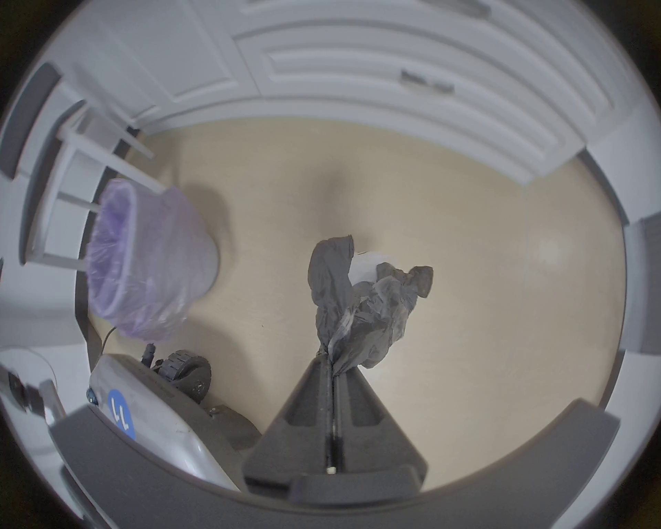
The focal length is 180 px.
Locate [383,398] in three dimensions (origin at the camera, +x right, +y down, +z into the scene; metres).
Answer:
(0.119, 0.295, 0.330)

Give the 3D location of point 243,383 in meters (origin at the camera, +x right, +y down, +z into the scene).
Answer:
(-0.209, 0.286, 0.358)

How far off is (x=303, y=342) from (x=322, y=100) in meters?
0.575

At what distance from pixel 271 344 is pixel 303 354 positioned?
0.074 m

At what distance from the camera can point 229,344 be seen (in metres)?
0.370

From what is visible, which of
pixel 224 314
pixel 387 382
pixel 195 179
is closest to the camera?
pixel 387 382

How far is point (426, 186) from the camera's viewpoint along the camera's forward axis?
37.3 centimetres

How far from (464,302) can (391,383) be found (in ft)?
0.798

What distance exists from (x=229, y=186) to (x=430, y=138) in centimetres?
54.7

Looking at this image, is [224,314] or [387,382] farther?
[224,314]

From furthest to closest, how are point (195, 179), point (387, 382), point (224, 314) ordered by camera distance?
1. point (195, 179)
2. point (224, 314)
3. point (387, 382)

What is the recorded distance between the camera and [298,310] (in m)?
0.366

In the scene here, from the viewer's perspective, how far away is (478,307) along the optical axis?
0.336 meters

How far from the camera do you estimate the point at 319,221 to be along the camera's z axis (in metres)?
0.382

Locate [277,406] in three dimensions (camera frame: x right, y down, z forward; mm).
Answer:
(-125, 336, 346)

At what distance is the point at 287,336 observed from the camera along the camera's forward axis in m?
0.362

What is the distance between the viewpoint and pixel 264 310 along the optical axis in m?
0.372

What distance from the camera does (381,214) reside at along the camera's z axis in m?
0.374

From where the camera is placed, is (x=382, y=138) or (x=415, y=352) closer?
(x=415, y=352)

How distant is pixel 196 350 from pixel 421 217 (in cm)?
65.0

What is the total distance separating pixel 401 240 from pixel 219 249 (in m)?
0.427

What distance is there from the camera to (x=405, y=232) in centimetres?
36.6

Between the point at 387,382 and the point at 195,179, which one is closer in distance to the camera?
the point at 387,382
